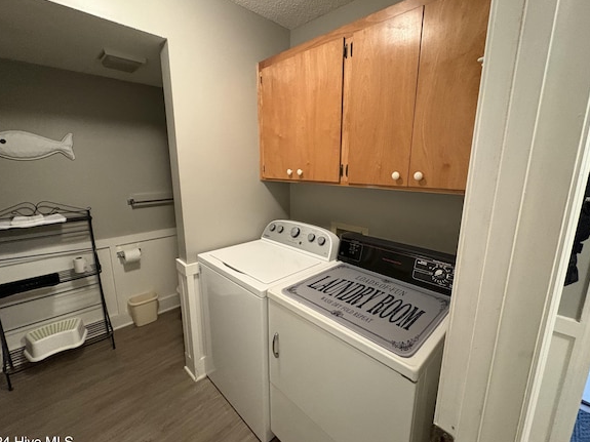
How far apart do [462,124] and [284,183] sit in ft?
4.57

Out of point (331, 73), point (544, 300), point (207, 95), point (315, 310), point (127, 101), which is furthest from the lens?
point (127, 101)

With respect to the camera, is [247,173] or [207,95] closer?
[207,95]

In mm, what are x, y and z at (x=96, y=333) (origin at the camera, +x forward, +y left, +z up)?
(2255, 1692, -963)

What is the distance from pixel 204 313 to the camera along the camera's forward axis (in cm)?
174

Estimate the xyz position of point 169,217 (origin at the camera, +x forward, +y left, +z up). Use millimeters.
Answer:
(2592, 1237, 33)

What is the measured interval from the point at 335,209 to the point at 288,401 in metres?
1.19

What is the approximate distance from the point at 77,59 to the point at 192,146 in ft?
3.42

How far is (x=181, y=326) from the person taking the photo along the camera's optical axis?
244 cm

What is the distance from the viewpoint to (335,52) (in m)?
1.30

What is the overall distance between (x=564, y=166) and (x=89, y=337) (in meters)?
2.98

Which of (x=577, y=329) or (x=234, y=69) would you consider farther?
(x=234, y=69)

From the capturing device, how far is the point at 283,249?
1.77 metres

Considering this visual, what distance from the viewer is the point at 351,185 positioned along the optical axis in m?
1.37

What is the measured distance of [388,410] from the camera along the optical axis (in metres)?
0.85

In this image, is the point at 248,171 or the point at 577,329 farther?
the point at 248,171

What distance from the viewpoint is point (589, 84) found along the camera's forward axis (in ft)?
1.09

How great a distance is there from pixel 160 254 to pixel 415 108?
249 cm

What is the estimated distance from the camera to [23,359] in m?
1.96

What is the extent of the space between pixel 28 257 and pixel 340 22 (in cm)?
276

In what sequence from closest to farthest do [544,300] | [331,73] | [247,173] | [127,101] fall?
1. [544,300]
2. [331,73]
3. [247,173]
4. [127,101]

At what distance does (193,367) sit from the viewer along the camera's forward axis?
1852 millimetres

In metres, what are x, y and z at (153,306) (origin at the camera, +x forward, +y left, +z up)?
(2.47, 1.33, -0.80)
